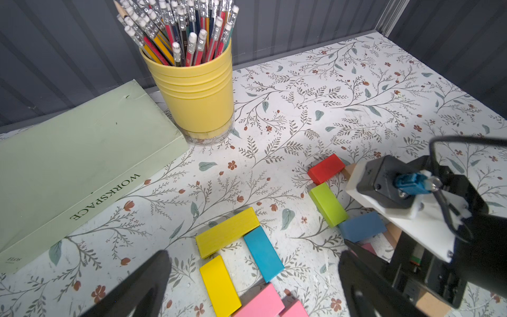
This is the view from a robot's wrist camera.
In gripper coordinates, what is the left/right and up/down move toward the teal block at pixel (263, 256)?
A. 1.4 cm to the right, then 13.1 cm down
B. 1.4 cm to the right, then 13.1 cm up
A
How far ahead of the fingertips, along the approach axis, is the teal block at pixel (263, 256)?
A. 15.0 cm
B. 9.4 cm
B
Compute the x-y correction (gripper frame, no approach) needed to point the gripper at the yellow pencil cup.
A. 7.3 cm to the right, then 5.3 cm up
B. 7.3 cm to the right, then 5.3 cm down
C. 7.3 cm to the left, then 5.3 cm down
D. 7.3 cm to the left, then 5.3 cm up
D
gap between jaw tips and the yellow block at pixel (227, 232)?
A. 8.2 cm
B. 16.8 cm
B
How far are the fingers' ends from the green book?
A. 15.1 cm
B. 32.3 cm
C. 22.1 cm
B
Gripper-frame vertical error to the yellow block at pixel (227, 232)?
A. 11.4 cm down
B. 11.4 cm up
A
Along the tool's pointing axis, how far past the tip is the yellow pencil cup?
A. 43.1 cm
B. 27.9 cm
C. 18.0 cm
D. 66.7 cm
C
